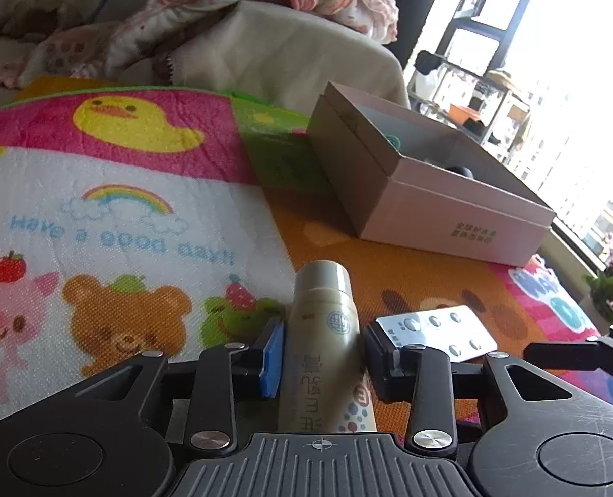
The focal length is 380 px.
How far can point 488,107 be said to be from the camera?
219.3cm

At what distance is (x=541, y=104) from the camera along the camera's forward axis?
2.036m

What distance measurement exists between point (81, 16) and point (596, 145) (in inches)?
99.78

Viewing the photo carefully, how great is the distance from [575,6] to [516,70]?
697mm

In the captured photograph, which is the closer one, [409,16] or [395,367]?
[395,367]

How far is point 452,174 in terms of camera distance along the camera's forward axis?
9.64 inches

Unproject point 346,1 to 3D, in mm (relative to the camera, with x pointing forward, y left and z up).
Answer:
(462, -55, 361)

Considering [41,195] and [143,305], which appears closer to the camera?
[143,305]

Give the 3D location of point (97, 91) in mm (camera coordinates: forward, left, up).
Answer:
(318, 215, 158)

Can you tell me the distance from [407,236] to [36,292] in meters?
0.238

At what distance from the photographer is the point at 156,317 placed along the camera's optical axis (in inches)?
5.88

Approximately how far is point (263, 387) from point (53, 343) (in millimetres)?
88

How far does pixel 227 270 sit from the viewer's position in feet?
0.630

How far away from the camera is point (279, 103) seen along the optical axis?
47.9cm

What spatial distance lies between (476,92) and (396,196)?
100.09 inches

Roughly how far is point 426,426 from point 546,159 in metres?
2.588

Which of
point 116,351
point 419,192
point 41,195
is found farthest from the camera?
point 419,192

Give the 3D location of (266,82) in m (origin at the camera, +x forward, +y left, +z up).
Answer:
(0.457, 0.054, 0.216)

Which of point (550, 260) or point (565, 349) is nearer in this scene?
point (565, 349)

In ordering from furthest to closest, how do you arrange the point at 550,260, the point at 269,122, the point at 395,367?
1. the point at 550,260
2. the point at 269,122
3. the point at 395,367

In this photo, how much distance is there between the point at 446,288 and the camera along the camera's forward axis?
0.827 ft

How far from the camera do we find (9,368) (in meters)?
0.100

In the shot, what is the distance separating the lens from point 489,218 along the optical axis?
27.8 cm
